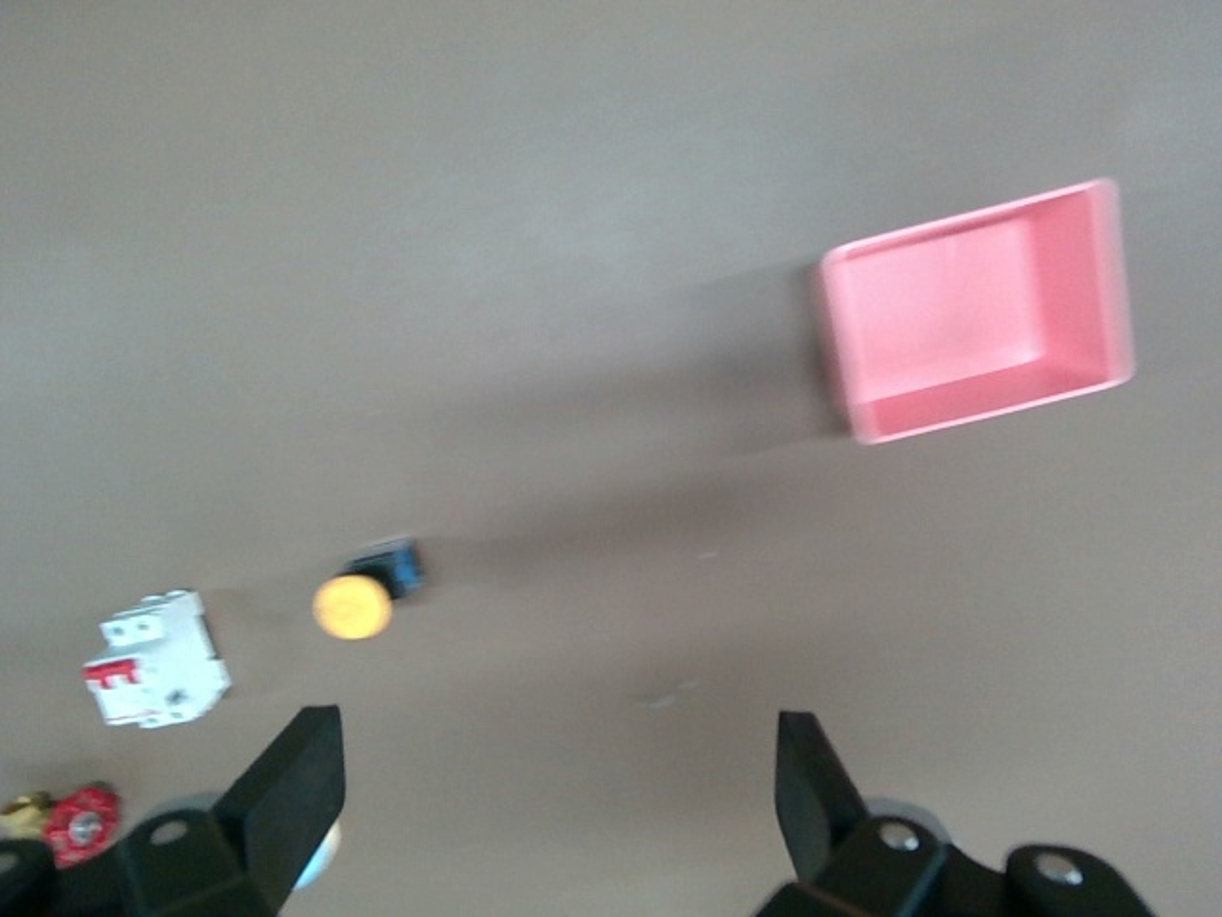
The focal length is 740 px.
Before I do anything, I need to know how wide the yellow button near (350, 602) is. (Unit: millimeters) For the yellow button near (350, 602), the width is 44mm.
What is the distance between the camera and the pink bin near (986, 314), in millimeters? In this image, the depth of the pink bin near (986, 314) is roughly 457mm.
